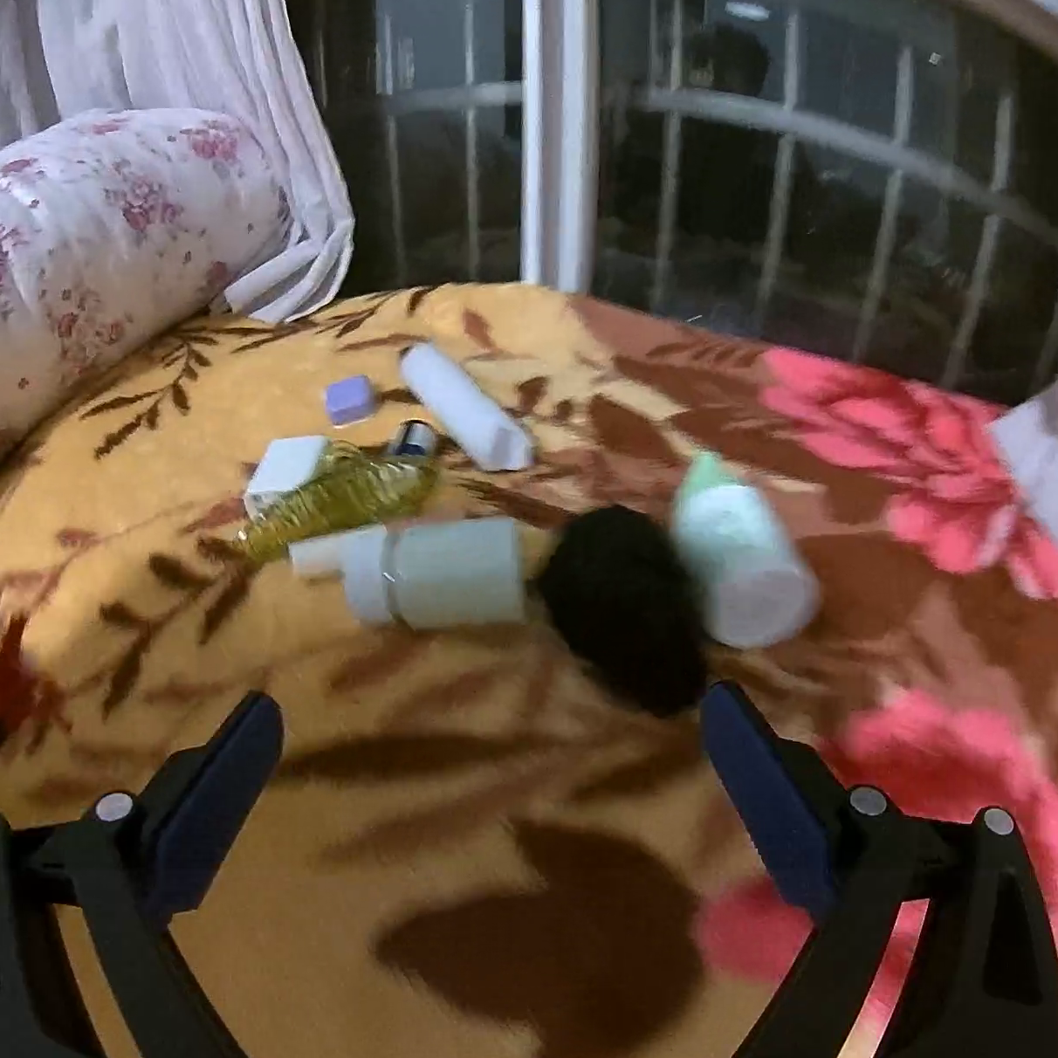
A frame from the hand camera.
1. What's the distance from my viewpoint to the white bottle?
Close to 7.8 inches.
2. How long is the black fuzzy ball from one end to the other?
3.4 inches or so.
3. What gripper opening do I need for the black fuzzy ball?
I'd estimate 2.0 inches.
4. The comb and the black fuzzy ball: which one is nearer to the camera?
The black fuzzy ball is closer.
